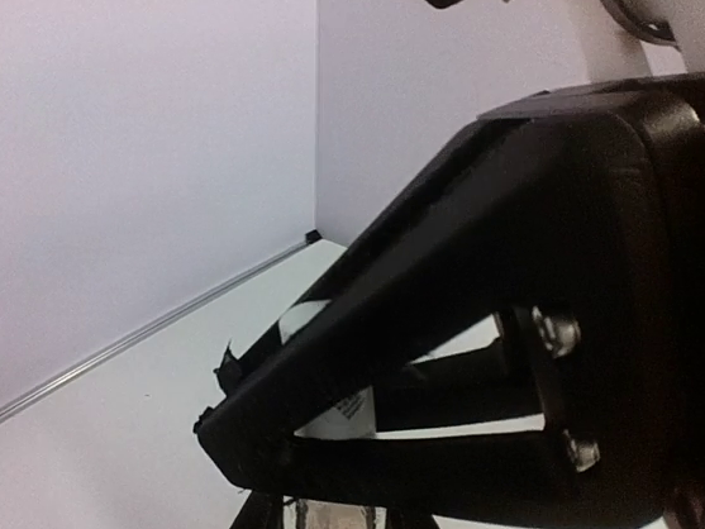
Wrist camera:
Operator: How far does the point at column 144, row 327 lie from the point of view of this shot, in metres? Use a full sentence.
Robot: Measured from the camera, the point at column 144, row 327 is 0.598 m away.
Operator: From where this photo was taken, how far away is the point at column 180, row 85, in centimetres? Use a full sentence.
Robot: Along the camera's viewing axis, the point at column 180, row 85 is 54.0 cm out.
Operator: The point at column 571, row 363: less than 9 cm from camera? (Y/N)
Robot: Y
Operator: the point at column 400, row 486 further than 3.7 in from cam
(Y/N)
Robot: N
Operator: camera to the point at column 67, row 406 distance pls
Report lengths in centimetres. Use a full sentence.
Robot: Along the camera's viewing axis, the point at column 67, row 406 is 43.4 cm out.
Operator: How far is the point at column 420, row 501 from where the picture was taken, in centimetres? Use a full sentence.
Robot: The camera sees the point at column 420, row 501 at a depth of 6.3 cm.
